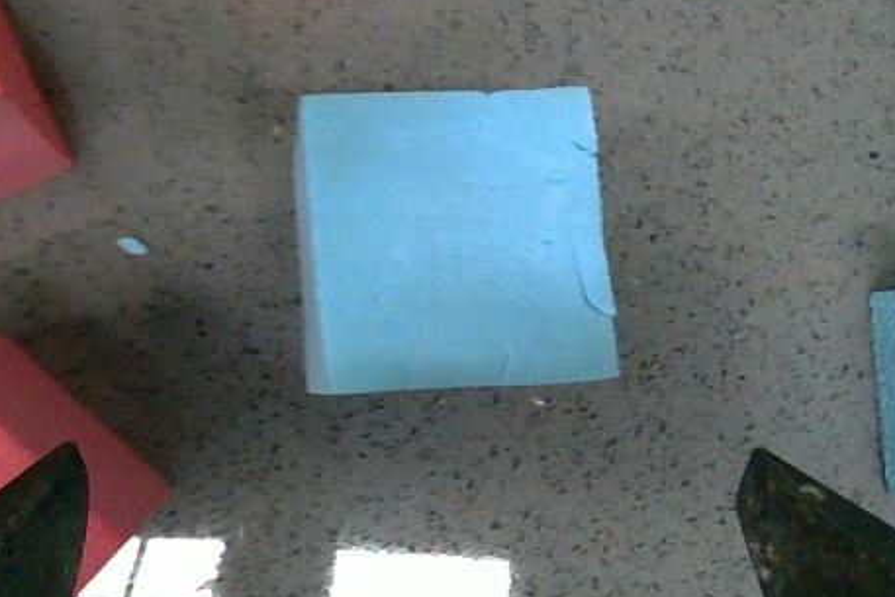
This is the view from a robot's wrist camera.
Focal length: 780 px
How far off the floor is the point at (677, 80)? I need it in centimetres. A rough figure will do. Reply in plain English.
Its height is 0 centimetres.
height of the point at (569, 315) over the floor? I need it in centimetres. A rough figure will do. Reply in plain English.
It's 6 centimetres up.
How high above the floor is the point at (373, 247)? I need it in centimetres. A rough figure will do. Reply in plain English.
It's 6 centimetres up.
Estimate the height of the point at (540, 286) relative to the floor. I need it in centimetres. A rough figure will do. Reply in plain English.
It's 6 centimetres up.
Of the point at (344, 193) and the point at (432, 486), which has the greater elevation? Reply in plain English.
It's the point at (344, 193).
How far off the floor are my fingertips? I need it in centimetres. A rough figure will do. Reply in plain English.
I'd estimate 10 centimetres.
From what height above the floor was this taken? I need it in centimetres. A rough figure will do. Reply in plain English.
It's 20 centimetres up.
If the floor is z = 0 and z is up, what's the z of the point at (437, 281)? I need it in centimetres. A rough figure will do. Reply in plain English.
Its height is 6 centimetres.
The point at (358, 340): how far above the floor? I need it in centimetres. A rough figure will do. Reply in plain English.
It's 6 centimetres up.
